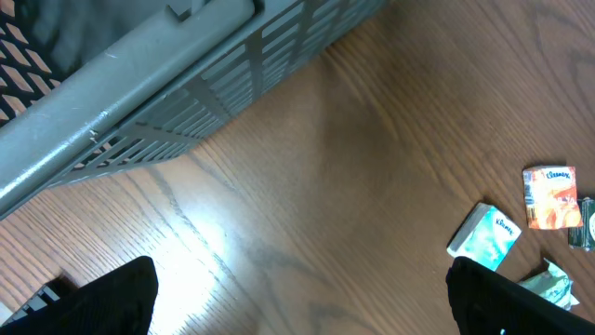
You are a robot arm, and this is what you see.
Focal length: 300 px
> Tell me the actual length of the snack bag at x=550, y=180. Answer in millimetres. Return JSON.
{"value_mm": 74}
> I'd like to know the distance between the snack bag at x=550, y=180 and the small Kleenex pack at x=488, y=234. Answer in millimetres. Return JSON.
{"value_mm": 100}
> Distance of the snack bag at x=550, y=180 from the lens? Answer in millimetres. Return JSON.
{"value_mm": 353}
